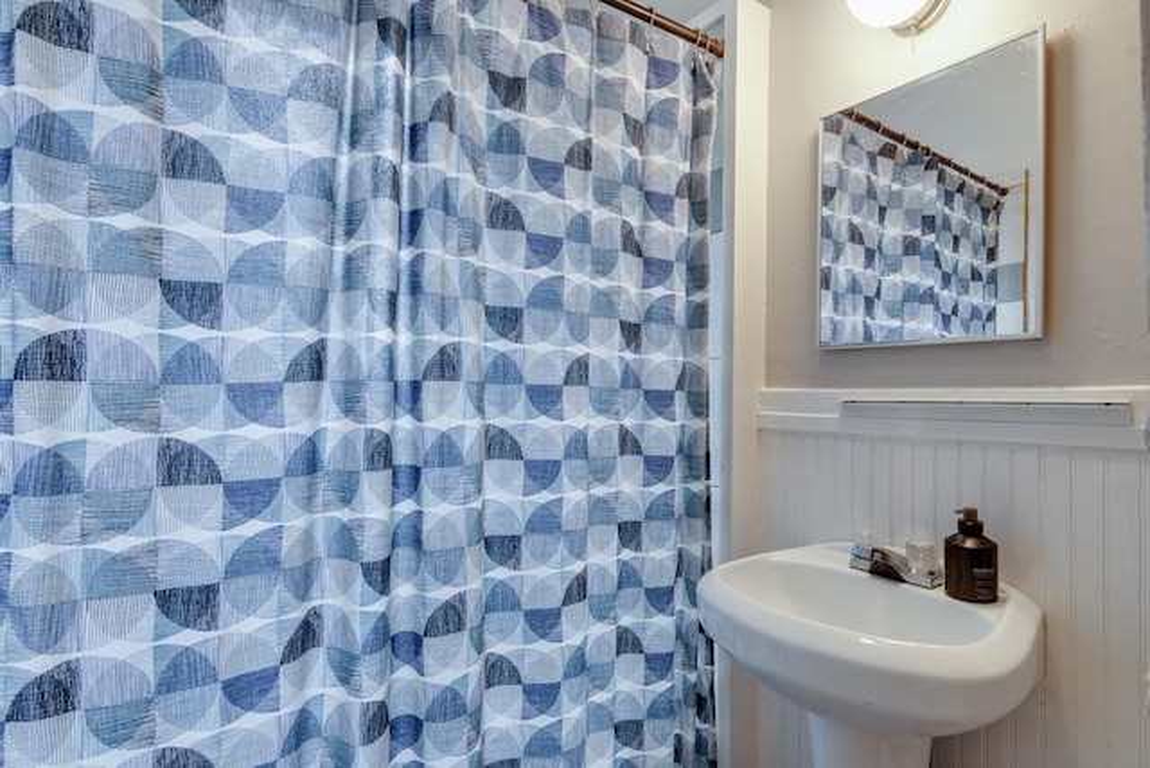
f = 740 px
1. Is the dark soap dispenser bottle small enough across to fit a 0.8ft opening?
yes
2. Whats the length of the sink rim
Roughly 1.7ft.
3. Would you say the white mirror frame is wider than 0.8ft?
yes
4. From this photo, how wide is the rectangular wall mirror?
About 1.6ft, judging by the image.
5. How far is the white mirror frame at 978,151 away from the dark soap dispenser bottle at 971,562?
About 2.6ft apart.
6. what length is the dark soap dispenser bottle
0.5ft.
